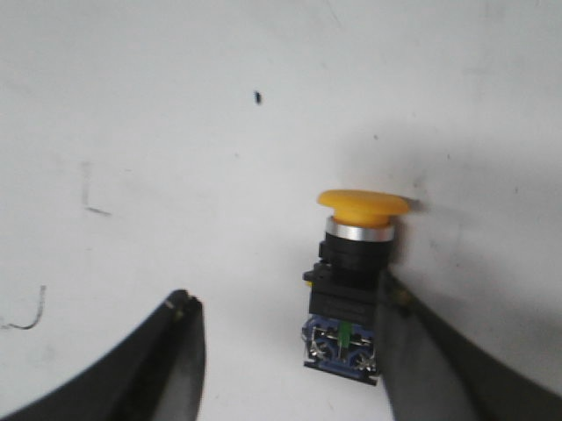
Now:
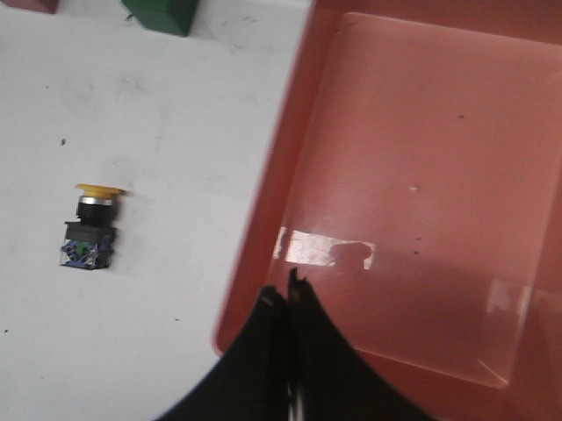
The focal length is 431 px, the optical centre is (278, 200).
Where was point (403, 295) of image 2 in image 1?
out of view
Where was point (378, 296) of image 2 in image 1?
out of view
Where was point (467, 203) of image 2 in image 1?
out of view
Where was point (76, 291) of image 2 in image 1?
[315, 399]
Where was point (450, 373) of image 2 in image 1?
out of view
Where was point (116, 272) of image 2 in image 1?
hidden
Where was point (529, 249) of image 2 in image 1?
out of view
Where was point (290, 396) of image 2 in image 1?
on the gripper
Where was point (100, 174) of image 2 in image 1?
[347, 163]
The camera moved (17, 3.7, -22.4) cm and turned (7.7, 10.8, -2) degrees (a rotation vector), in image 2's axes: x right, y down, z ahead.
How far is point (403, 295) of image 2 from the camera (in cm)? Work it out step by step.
Match in image 1: out of view, so can't triangulate
Estimated depth: about 37.5 cm
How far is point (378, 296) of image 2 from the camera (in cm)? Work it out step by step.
Match in image 1: out of view, so can't triangulate
Estimated depth: about 37.8 cm
